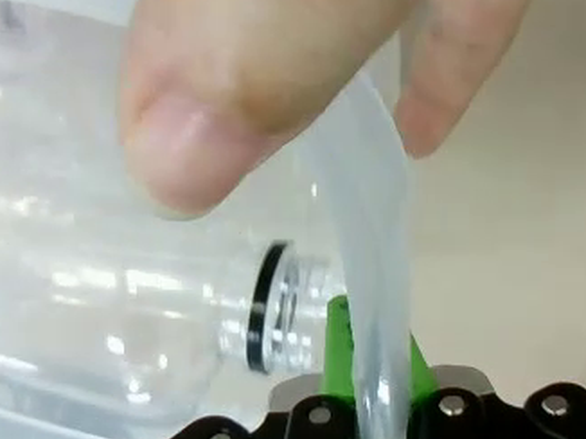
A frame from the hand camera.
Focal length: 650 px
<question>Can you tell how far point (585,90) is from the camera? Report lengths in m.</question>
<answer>Roughly 0.235 meters.</answer>
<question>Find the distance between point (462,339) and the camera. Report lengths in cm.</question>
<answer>Roughly 35.5 centimeters.</answer>
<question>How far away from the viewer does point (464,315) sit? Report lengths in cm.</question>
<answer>Roughly 34.1 centimeters.</answer>
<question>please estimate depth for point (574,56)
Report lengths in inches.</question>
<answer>Roughly 8.9 inches.</answer>
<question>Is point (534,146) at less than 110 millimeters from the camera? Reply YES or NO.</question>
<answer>NO.</answer>
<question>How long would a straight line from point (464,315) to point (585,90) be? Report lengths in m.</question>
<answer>Roughly 0.149 meters.</answer>
